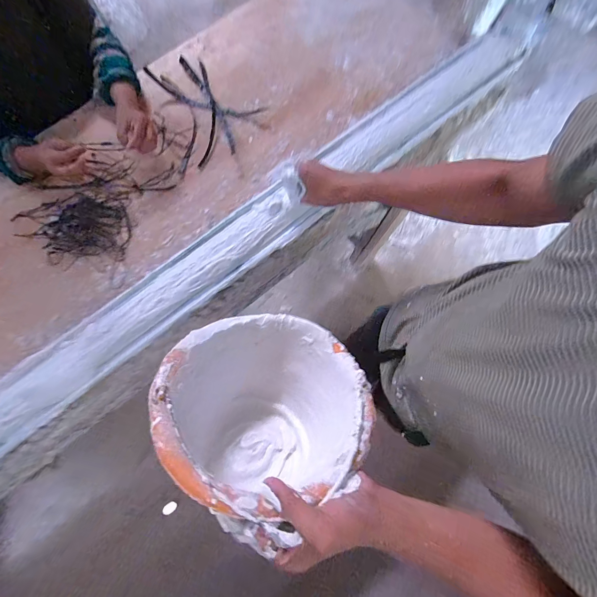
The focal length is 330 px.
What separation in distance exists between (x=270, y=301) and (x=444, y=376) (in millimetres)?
1186

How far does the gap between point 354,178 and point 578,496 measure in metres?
0.46

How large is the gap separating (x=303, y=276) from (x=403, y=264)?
464mm

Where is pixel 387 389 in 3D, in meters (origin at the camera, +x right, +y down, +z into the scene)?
(0.175, 0.179, 0.640)

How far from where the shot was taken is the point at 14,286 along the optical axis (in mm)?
675

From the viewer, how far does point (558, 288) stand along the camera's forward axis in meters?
0.23

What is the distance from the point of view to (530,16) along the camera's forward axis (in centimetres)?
175.9

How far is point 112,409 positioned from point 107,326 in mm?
203

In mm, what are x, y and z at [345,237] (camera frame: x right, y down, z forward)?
(215, -282, 1493)

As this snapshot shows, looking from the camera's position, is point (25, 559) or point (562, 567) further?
point (25, 559)

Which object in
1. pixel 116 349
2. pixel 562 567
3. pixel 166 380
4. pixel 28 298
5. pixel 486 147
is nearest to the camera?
pixel 562 567

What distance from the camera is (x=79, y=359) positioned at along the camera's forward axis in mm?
595

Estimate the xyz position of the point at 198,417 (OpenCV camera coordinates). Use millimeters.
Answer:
(-143, 170, 467)

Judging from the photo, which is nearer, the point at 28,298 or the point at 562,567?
the point at 562,567

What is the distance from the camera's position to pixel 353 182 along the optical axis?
20.76 inches

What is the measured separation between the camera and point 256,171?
74.0 centimetres

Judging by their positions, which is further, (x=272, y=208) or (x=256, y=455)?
(x=272, y=208)

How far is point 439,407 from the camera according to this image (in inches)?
14.90

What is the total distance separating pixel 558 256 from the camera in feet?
0.80

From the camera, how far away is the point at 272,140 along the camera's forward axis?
75.9 cm

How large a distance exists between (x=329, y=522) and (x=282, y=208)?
0.53m

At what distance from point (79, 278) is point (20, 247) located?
0.14m

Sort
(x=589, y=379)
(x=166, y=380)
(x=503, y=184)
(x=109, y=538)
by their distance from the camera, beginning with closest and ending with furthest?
(x=589, y=379), (x=166, y=380), (x=503, y=184), (x=109, y=538)
